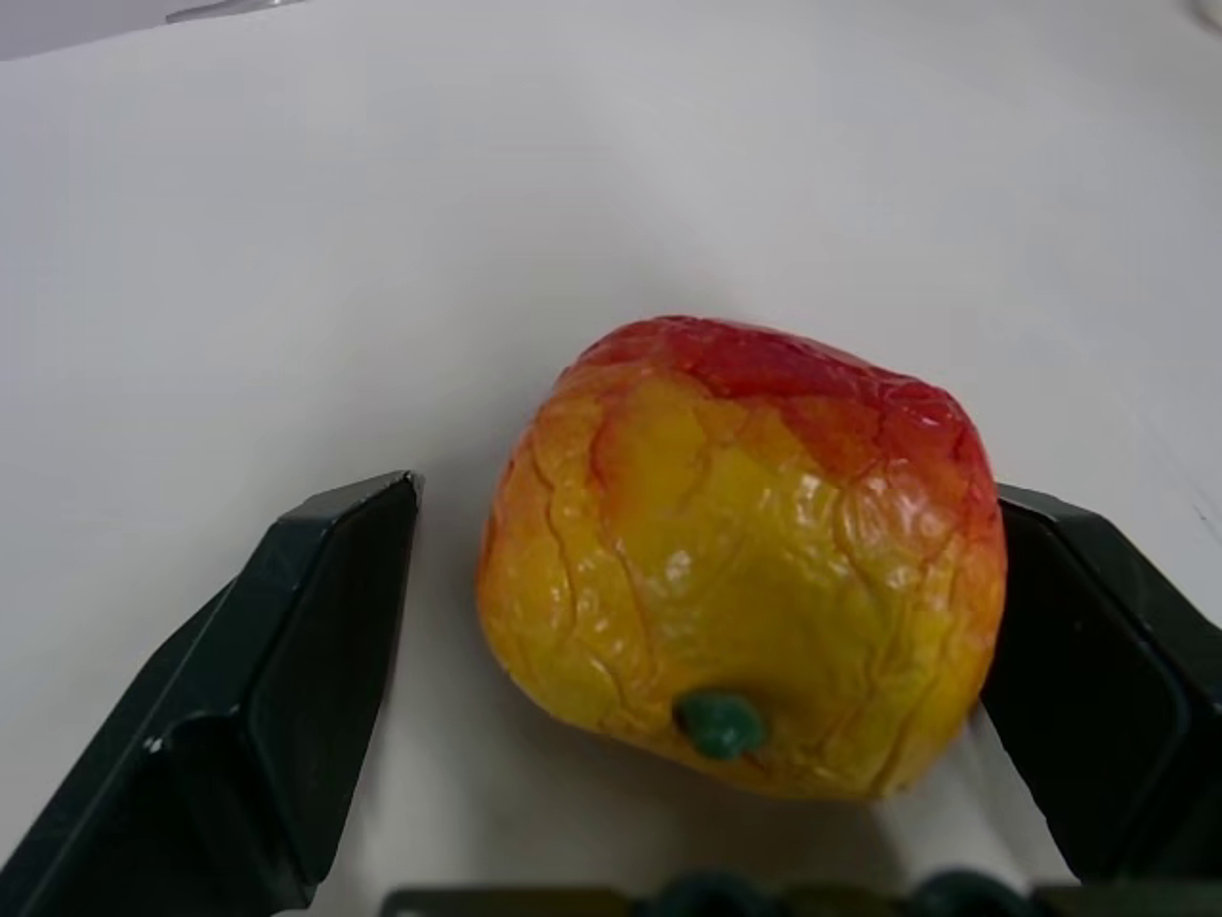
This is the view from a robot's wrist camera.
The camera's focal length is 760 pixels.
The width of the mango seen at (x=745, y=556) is 0.049 m.
